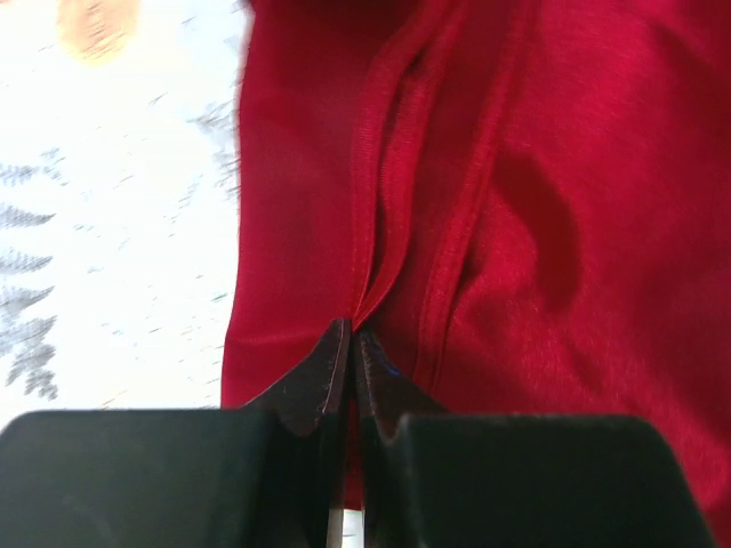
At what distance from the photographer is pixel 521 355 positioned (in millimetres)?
133

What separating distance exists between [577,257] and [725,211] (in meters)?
0.039

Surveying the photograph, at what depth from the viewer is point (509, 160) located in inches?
5.22

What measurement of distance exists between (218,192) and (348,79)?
0.063 metres

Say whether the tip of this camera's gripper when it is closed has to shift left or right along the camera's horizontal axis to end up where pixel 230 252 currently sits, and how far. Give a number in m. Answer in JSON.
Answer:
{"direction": "left", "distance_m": 0.046}

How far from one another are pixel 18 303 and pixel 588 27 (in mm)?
244

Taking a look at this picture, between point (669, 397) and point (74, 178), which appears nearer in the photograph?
point (669, 397)

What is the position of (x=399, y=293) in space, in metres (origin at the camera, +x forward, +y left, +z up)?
(0.140, -0.013, -0.005)

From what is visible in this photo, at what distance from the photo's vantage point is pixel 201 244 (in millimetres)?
170

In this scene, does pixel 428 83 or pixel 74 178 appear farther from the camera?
pixel 74 178

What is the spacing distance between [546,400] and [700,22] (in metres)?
0.111

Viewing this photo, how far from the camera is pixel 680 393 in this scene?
0.404 feet

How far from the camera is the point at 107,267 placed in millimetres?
184

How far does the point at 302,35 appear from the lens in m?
0.143

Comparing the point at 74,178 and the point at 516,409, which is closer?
the point at 516,409

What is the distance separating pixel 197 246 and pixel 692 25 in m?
0.169

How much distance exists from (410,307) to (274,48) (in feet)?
0.311

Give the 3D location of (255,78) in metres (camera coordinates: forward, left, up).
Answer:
(0.147, 0.033, 0.066)

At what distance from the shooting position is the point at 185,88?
6.64 inches

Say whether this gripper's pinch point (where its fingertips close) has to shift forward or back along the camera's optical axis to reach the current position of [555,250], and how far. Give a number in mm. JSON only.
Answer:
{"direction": "back", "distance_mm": 19}

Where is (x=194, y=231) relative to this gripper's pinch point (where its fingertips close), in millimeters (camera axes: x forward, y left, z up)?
(21, 60, 36)

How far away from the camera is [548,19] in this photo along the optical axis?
0.127m

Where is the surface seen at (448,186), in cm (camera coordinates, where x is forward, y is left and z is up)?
(13.6, -2.8, 2.8)

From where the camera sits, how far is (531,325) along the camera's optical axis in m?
0.132

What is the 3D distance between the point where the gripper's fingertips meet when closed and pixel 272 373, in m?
0.031
